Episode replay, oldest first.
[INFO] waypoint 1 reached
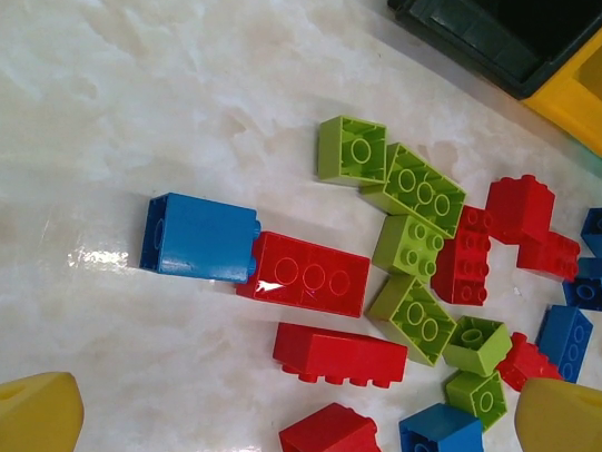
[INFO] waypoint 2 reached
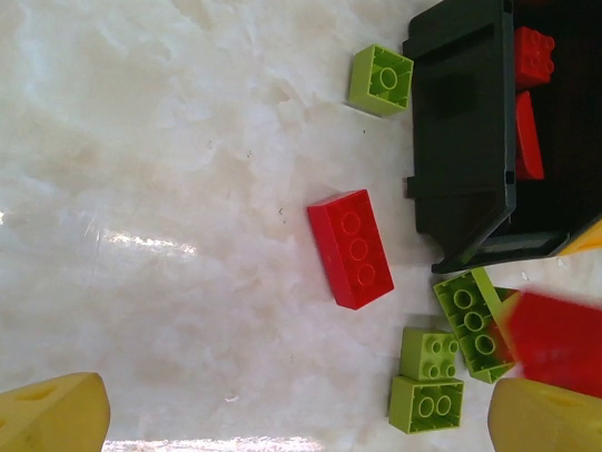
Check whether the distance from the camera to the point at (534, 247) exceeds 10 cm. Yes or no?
Yes.

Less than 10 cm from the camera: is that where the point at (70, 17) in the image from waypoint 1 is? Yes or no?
No.

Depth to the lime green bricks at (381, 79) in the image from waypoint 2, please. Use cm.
About 26.4 cm from the camera.

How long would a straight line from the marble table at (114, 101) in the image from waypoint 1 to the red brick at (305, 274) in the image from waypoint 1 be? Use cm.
Looks like 11.5 cm.

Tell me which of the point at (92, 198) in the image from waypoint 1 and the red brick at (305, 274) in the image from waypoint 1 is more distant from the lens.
That's the red brick at (305, 274) in the image from waypoint 1.

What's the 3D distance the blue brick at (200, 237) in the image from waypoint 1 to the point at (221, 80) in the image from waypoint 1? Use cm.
Close to 8.7 cm.

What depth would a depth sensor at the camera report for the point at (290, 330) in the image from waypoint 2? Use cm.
Around 25.8 cm.

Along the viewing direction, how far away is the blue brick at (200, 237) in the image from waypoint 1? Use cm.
It's roughly 17.4 cm from the lens.

